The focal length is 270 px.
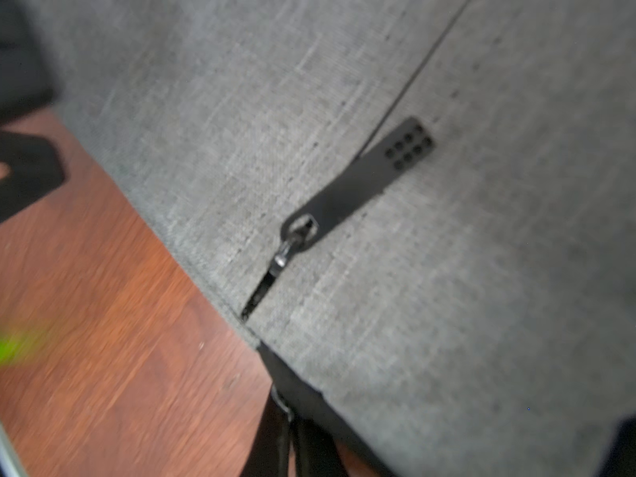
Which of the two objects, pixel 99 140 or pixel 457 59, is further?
pixel 99 140

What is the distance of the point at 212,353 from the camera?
10.4 centimetres

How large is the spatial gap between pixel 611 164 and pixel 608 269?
0.077ft

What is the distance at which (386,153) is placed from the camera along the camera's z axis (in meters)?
0.078

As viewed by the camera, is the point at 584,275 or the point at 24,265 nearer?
the point at 584,275

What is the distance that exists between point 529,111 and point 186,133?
10.4 cm

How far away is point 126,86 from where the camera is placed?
3.94 inches

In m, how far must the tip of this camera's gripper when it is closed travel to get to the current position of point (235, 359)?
0.027

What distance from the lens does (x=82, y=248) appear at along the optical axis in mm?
123

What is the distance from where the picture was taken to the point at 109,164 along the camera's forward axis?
0.364 ft

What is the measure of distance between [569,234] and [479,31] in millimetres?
55

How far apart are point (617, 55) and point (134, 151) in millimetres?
150

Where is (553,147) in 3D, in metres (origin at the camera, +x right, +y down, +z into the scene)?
(0.059, -0.022, 0.072)

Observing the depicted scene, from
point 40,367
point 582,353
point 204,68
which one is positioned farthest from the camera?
point 40,367

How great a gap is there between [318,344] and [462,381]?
39mm

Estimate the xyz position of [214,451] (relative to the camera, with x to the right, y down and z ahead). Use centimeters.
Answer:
(-4.2, 8.0, 10.5)

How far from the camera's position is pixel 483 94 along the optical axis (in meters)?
0.075

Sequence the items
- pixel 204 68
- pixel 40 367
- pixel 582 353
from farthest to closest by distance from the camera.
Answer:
pixel 40 367
pixel 204 68
pixel 582 353

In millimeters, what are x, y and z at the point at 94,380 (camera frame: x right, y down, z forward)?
(-107, 63, 121)

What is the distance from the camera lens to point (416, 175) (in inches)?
3.02

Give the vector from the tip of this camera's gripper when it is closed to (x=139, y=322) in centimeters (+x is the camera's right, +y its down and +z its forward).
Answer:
(-7.4, -1.5, 1.9)

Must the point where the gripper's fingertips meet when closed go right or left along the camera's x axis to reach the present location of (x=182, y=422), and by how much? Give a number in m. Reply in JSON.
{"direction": "left", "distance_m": 0.051}

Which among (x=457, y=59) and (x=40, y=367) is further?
(x=40, y=367)

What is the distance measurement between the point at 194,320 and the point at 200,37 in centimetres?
9.8

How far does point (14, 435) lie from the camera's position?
0.132m

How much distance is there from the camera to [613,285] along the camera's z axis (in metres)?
0.067

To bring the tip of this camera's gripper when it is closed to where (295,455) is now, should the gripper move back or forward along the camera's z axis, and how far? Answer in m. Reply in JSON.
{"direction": "back", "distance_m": 0.020}
